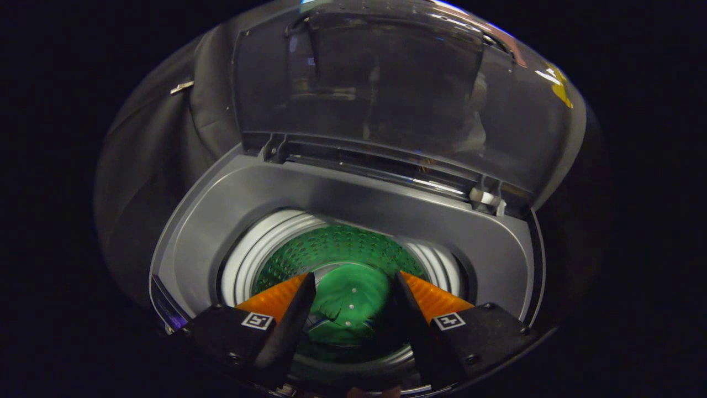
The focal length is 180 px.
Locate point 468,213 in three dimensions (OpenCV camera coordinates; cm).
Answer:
(9.6, 0.7, 13.7)

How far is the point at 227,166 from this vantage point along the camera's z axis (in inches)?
7.07

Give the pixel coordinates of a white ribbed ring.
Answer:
(248, 260)

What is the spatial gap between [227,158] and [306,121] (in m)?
0.124

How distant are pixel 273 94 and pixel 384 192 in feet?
0.585

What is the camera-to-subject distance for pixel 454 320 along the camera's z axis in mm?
63

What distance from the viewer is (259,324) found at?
59 millimetres

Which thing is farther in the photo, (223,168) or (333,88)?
(223,168)

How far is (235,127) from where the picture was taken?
0.529 meters

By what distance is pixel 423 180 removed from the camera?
0.176 m

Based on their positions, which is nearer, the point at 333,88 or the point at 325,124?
the point at 333,88

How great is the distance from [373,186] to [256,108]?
187 millimetres

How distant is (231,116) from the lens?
1.597 ft

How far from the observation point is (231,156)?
0.193 m

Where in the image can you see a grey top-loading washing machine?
[353,193]

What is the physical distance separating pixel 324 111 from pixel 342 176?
0.080 meters

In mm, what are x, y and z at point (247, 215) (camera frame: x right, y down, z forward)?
(-139, 14, 197)

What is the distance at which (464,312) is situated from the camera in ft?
0.222

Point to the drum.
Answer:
(331,246)
